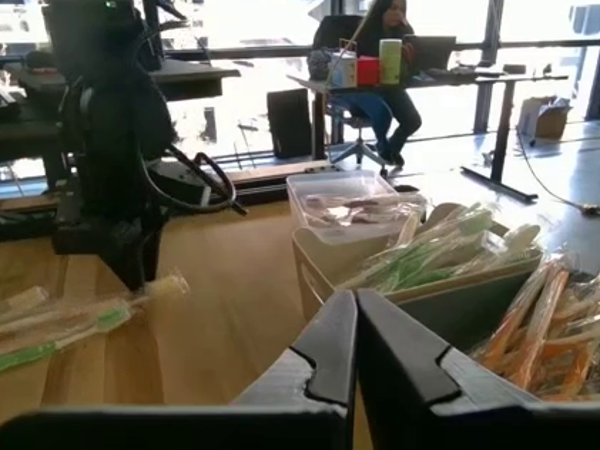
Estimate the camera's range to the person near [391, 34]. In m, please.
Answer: 2.577 meters
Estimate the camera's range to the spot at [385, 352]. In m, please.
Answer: 0.076 meters
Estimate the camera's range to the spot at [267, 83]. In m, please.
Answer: 3.512 meters
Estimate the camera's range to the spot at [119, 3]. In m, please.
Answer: 0.388 meters
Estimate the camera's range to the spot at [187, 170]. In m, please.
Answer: 0.451 meters
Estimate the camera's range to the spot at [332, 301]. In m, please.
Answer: 0.097 meters
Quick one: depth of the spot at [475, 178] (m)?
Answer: 3.359 meters
